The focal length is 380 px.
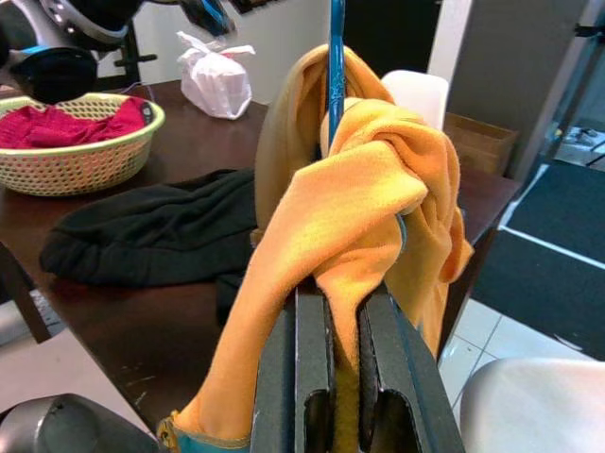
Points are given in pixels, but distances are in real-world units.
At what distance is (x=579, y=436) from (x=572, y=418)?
1.05 inches

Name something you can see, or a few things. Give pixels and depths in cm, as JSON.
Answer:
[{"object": "white bag", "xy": [217, 80], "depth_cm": 84.7}]

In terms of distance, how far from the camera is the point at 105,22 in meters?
0.29

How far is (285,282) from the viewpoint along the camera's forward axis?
0.285 feet

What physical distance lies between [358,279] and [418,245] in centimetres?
4.1

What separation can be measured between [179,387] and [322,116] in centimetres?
28.2

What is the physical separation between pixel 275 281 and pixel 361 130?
47mm

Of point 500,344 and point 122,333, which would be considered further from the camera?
point 500,344

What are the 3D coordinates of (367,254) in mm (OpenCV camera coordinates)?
(15, 7, 86)

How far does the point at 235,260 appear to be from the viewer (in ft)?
1.45

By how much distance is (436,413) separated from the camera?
65mm

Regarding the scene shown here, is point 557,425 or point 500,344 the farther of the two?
point 500,344

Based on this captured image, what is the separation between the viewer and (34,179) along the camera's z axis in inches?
21.43

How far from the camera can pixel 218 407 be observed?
4.10 inches

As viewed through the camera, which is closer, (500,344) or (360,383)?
(360,383)

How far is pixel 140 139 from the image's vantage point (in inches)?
22.79

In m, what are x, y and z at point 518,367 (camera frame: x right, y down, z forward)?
(0.397, 0.266, 0.700)

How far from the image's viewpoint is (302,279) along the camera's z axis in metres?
0.09
